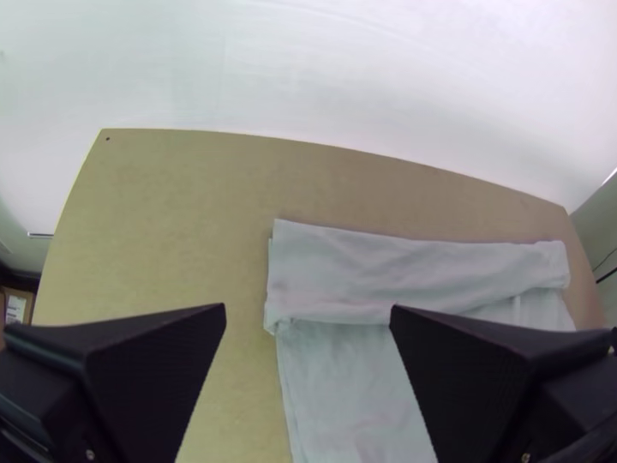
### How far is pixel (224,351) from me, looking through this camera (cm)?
Estimated at 27.6 cm.

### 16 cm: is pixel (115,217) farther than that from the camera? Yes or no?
yes

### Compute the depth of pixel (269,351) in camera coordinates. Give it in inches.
11.3 in or so.

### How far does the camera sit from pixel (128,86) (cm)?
About 34.6 cm from the camera.

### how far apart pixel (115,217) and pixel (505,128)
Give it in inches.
Best guess: 27.6 in.

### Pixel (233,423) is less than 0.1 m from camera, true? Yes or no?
no

